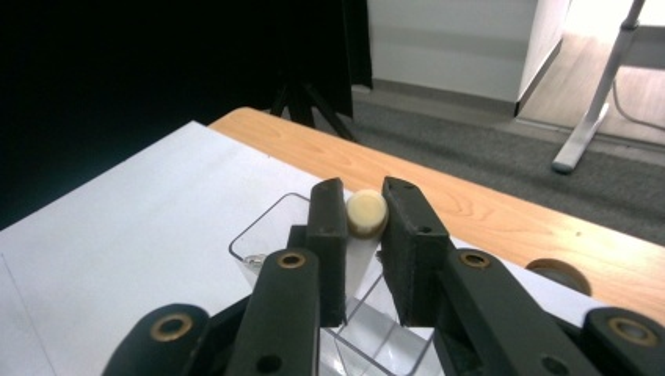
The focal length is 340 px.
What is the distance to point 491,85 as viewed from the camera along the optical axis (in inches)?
60.35

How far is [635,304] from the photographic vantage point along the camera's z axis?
0.868 ft

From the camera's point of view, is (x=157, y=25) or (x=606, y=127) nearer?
(x=157, y=25)

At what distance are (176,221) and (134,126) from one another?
72.7 cm

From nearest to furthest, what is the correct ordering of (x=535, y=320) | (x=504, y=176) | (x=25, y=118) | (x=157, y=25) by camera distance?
(x=535, y=320) → (x=25, y=118) → (x=157, y=25) → (x=504, y=176)

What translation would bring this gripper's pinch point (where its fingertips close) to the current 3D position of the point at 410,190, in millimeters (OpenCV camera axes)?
(13, -6, -16)

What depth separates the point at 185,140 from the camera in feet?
1.74

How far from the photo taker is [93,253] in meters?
0.38

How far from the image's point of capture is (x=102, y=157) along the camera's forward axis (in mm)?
923

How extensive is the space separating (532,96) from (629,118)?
391 millimetres

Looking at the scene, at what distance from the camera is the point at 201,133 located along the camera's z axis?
0.54 m

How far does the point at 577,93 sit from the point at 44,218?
2.02m

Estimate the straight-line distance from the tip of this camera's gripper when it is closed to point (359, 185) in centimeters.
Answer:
31.1

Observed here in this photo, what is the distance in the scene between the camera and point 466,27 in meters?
1.45

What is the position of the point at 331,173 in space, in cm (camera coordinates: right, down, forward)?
(0.0, -1.9, 44.8)

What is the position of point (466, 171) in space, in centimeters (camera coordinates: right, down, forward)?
(53.3, -6.2, 134.7)

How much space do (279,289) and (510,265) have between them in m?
0.28

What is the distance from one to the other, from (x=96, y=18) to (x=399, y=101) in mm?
1370

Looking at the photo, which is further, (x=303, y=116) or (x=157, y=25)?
(x=303, y=116)

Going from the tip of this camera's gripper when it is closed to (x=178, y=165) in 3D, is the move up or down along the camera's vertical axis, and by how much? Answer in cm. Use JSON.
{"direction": "up", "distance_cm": 3.8}

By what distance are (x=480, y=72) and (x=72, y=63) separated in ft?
4.90

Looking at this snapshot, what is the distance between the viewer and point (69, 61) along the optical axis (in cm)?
80.2

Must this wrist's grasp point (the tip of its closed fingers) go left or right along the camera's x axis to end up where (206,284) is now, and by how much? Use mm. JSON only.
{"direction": "left", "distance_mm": 127}

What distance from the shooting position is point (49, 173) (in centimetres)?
83.3

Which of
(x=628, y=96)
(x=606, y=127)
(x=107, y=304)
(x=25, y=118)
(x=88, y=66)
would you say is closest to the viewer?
(x=107, y=304)

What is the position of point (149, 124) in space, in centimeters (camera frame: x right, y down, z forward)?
(-54.1, -18.7, 100.9)
